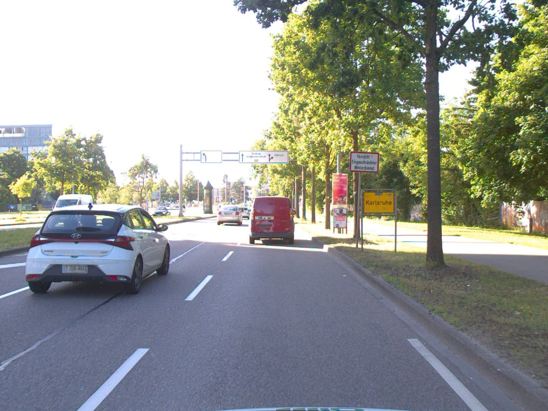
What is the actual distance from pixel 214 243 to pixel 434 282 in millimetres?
13036

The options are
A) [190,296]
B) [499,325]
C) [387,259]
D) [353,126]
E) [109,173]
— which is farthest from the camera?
[109,173]

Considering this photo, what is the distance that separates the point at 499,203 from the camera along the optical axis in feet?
109

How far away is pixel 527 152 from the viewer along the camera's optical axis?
816 inches

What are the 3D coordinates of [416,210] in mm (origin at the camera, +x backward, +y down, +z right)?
(-51598, 438, 13405)

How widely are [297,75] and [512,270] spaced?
10.7 m

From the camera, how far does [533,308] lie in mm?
7240

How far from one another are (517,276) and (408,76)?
35.4ft

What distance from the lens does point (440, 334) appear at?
6328 mm

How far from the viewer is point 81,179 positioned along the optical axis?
209 feet

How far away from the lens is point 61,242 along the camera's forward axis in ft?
26.8

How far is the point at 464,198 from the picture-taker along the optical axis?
4120cm

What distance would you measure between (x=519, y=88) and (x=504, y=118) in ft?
6.95

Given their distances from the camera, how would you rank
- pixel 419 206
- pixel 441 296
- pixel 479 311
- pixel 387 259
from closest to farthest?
pixel 479 311, pixel 441 296, pixel 387 259, pixel 419 206

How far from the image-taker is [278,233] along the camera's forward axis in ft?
67.0

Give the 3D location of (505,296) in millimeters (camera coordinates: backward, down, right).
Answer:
(-8302, 1318, 3517)

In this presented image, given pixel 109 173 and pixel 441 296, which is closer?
pixel 441 296

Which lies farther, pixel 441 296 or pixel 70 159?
pixel 70 159

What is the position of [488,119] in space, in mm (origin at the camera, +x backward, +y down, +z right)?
(-22826, -3450, 8976)

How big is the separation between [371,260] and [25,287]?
24.3 feet

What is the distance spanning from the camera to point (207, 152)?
55709mm

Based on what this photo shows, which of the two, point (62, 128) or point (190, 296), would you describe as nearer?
point (190, 296)

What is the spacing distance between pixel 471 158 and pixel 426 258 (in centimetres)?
1660
